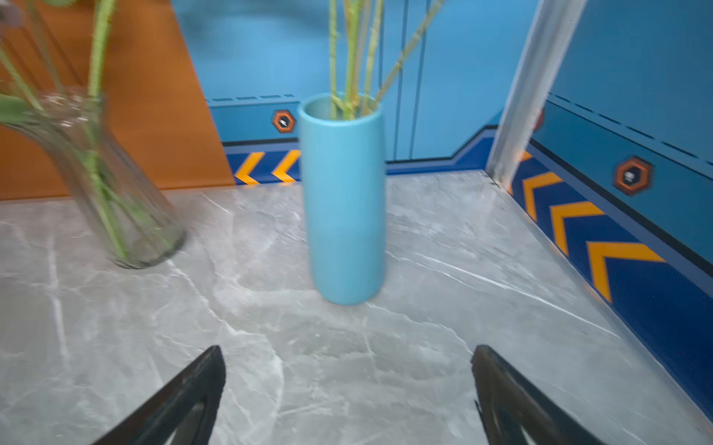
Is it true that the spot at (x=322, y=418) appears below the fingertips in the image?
Yes.
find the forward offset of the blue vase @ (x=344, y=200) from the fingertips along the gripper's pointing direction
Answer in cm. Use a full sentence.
In the pointing direction, the distance still to close between the jaws and the blue vase @ (x=344, y=200) is 14.5 cm.
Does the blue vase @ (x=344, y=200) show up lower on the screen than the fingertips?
No.
